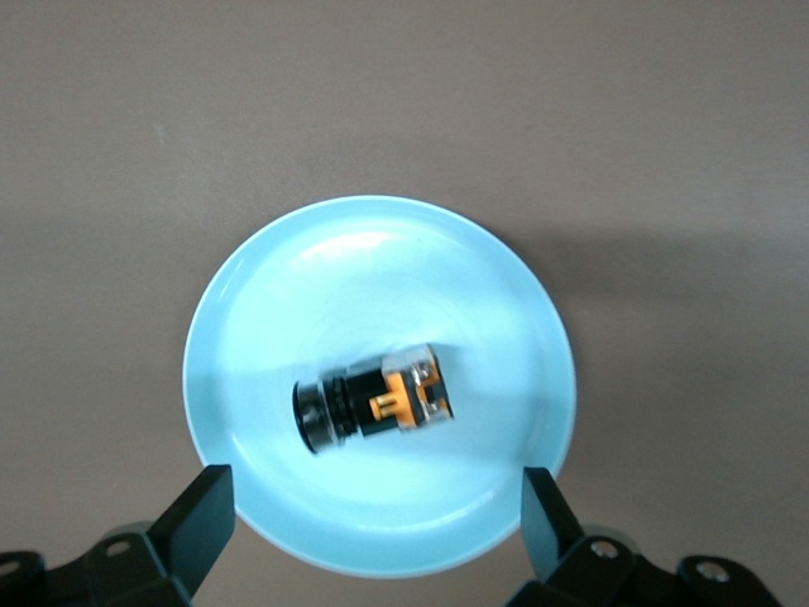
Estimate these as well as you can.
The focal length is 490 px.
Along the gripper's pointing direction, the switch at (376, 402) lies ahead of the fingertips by 47 mm.
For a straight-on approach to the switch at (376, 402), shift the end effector 4 mm to the left and 18 mm up.
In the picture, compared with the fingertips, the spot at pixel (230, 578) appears lower.
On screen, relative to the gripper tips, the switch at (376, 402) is higher.
